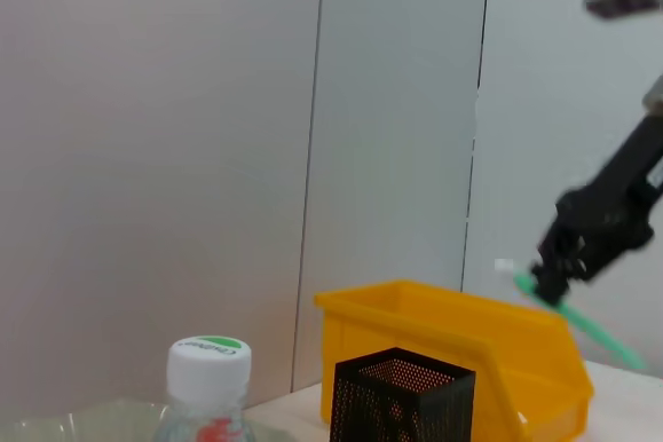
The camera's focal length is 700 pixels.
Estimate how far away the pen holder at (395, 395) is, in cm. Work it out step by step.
Actual span ~ 9.6 cm
Edges: (334, 395), (473, 395)
Apparent span = 473 - 334 = 139 px
Distance from the camera = focal length * actual span / apparent span = 700 * 9.6 / 139 = 48.3 cm
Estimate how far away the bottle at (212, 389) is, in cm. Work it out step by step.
Actual span ~ 3.0 cm
Edges: (167, 389), (246, 389)
Apparent span = 246 - 167 = 79 px
Distance from the camera = focal length * actual span / apparent span = 700 * 3.0 / 79 = 26.6 cm
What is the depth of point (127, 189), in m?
0.53
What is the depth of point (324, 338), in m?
0.64
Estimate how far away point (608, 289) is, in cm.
96.8
